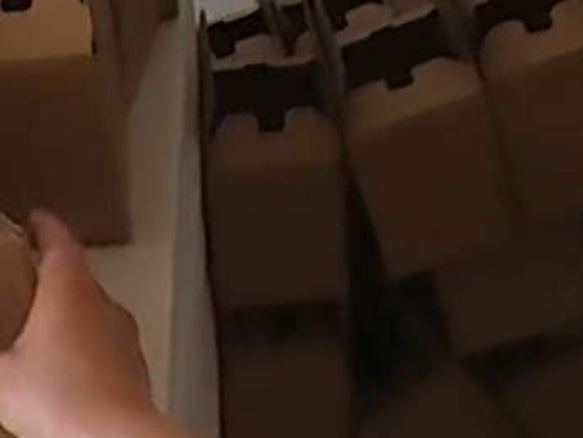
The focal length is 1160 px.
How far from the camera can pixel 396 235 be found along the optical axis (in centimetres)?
119.1

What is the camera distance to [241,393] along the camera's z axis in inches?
47.20

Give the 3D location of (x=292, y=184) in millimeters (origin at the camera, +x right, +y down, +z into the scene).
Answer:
(0, -32, 1090)

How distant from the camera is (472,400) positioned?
1.22 metres

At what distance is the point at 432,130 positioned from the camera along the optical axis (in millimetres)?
1118

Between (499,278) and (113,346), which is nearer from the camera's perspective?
(113,346)

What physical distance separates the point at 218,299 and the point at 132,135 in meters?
0.32

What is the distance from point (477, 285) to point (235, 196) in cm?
27.4

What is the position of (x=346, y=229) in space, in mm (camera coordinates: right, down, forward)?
(51, 11, 1106)

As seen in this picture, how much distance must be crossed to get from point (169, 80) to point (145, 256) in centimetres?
32.6

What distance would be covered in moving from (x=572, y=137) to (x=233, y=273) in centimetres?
34.7

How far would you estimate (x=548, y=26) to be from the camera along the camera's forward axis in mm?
1110

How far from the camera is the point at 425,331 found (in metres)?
1.18

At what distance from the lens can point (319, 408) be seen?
1200 mm

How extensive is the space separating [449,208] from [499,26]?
0.18 m

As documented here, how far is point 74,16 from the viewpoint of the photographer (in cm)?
69.6

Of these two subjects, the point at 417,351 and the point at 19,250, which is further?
the point at 417,351

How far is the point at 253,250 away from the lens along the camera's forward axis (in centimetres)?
113.6

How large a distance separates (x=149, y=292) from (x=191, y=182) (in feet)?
1.04

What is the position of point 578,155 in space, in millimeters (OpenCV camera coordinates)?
(268, -58, 1111)
